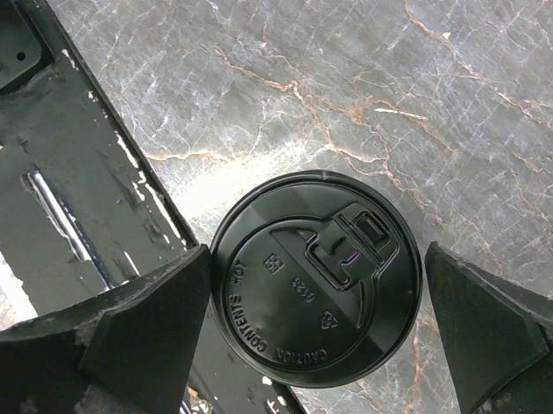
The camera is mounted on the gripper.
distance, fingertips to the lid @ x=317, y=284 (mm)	12
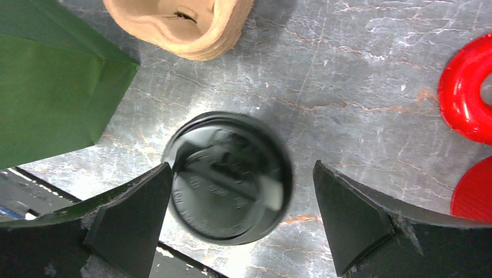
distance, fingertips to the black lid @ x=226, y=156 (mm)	12
